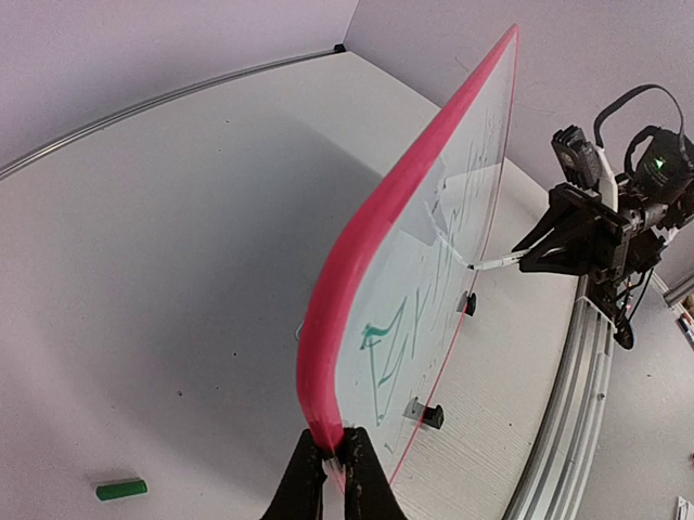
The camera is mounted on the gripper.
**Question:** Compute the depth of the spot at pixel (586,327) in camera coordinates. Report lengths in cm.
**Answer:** roughly 48.9 cm

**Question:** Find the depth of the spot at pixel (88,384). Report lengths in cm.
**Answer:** roughly 26.0 cm

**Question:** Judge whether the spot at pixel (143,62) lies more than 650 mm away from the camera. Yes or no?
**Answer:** no

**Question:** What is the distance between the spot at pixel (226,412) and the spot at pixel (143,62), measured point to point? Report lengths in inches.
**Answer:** roughly 20.1 in

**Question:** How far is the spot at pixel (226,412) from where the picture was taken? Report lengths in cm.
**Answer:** roughly 29.1 cm

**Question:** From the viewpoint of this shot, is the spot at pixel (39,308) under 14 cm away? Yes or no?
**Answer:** no

